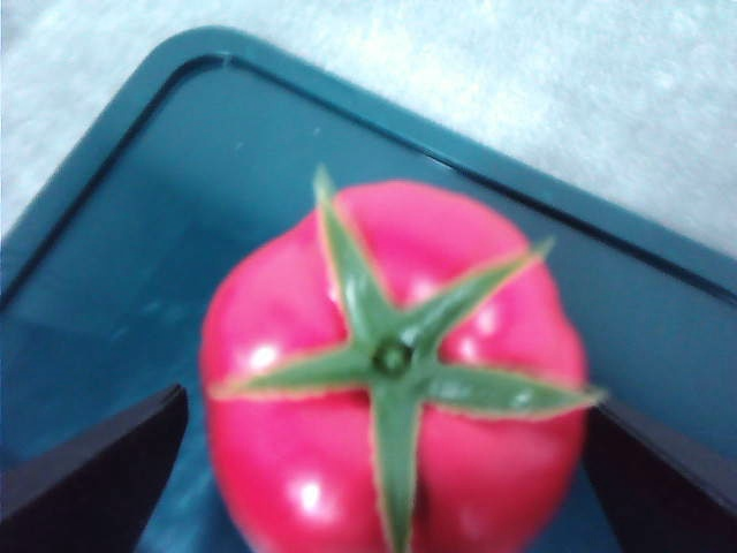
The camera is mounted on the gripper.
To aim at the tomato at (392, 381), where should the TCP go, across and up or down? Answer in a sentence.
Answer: Move 0.1 centimeters right and 2.8 centimeters up.
